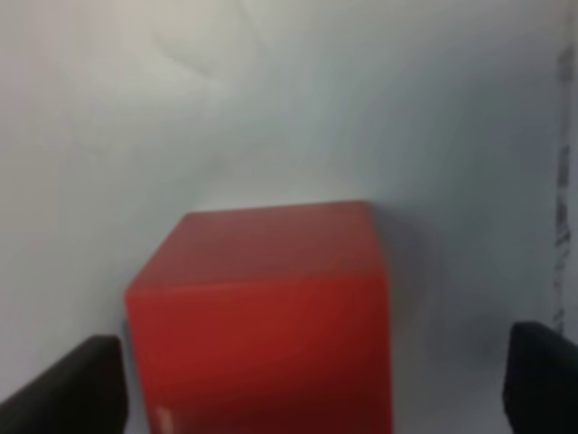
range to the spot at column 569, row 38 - 113 mm
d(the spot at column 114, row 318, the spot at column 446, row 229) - 81 mm
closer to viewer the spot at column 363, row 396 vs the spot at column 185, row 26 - the spot at column 363, row 396
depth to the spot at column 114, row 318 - 131 mm
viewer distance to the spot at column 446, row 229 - 126 mm
